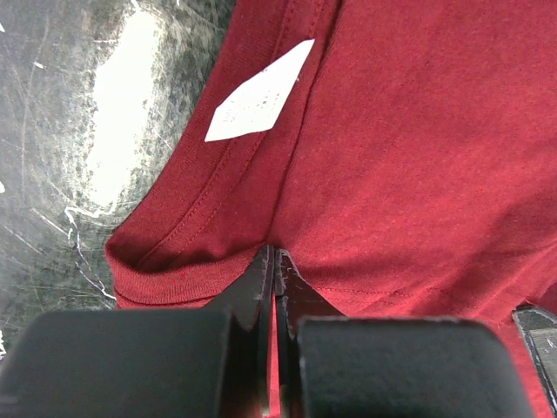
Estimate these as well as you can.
what is distance of point (x=50, y=234) to the camera
Answer:
13.3 centimetres.
which of point (x=196, y=236) and the white label at (x=259, y=93) does the camera see from farther away
Answer:
Point (x=196, y=236).
the depth at point (x=527, y=216)?
Answer:
15.8 centimetres.
How far would I have to move to get from point (x=196, y=236) to the white label at (x=259, y=93) in a straight line?
Answer:
6.3 centimetres.
What's the camera's distance to point (x=88, y=65)?
Answer:
10.4 centimetres.
How far do you reckon point (x=443, y=174) is from point (x=389, y=109)?
Answer:
4.0 centimetres.
What distance separates point (x=498, y=313) from the camera?
Answer:
19.8 centimetres.
Judging from the image, how far is point (x=527, y=216) from point (x=88, y=65)?
Answer:
19.0 centimetres.
